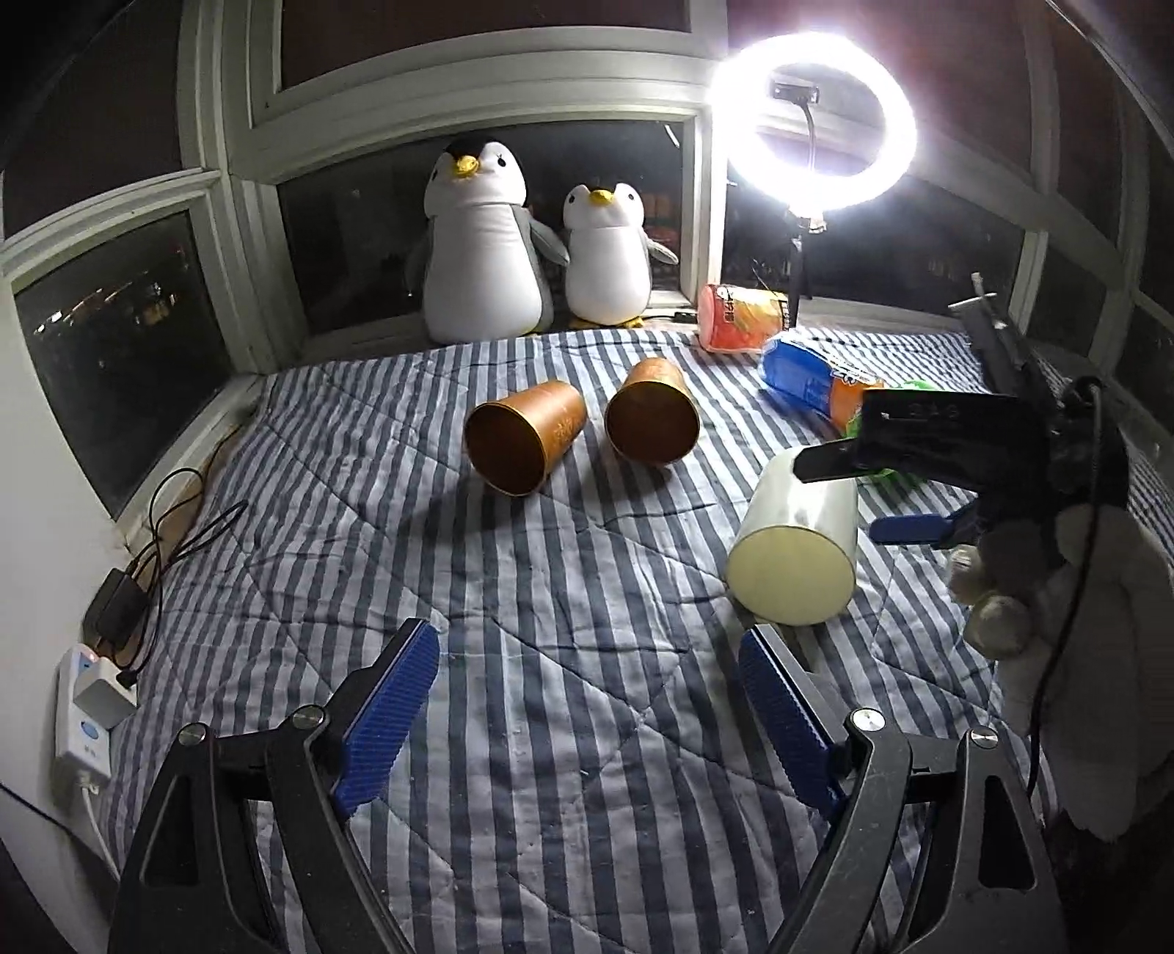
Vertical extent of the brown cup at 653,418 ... 6.6 centimeters
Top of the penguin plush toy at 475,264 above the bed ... 24.8 centimeters
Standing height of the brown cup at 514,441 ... 6.6 centimeters
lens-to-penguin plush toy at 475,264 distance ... 48.5 centimeters
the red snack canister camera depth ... 45.6 centimeters
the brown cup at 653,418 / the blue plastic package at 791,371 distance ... 16.5 centimeters
